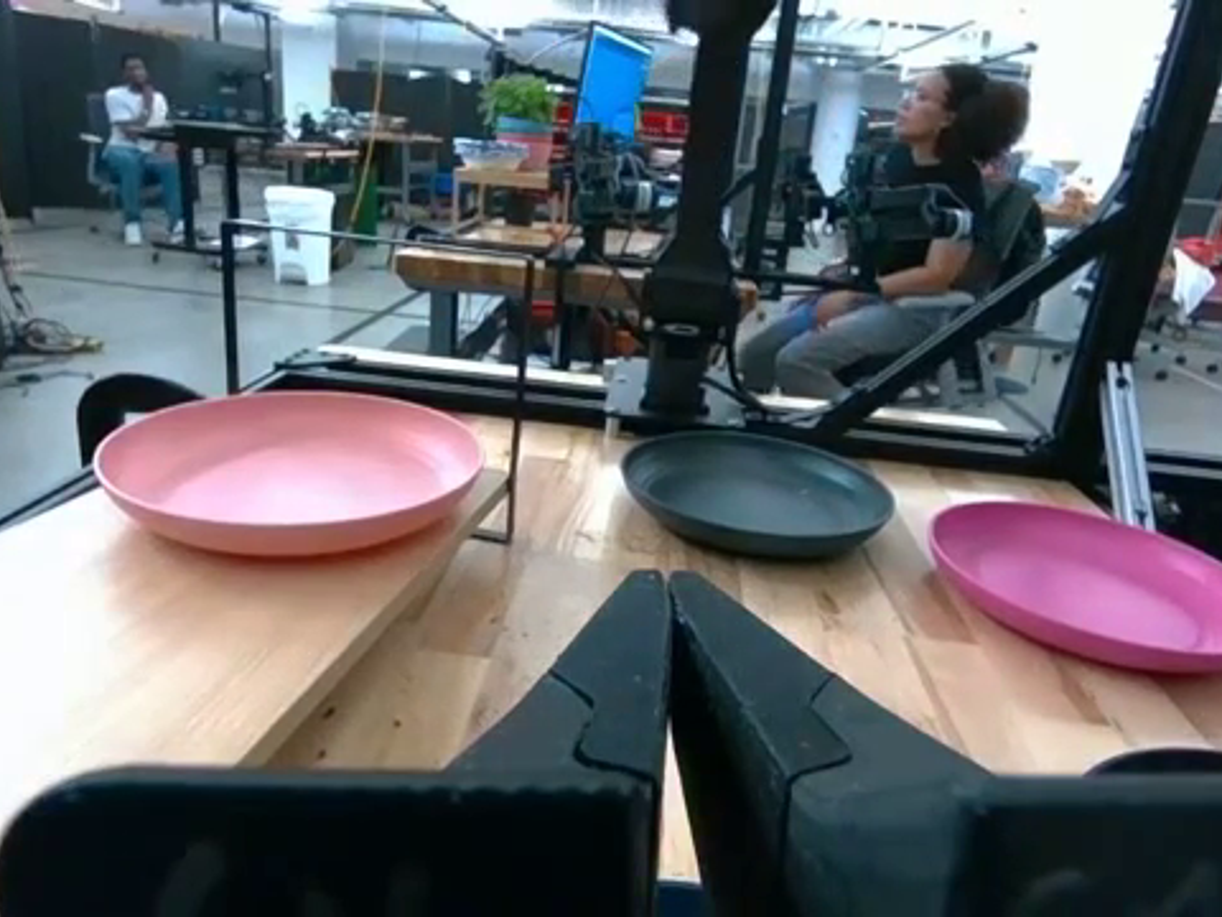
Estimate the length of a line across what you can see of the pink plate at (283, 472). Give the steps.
Real span ≈ 19.4 cm
Opposite edges: (98, 473), (477, 473)
Span in the image = 477 - 98 = 379 px
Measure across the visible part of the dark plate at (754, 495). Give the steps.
Real span ≈ 18.9 cm
Opposite edges: (621, 469), (883, 522)
Span in the image = √((883 - 621)² + (522 - 469)²) = 267 px
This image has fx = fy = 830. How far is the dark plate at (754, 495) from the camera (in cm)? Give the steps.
Distance = focal length · real span / span in the image = 830 · 18.9 / 267 = 58.8 cm
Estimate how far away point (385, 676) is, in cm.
39.5
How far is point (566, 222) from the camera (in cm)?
216.0
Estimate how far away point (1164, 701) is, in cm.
43.1
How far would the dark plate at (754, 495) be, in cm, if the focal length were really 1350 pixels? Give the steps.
Distance = focal length · real span / span in the image = 1350 · 18.9 / 267 = 95.6 cm
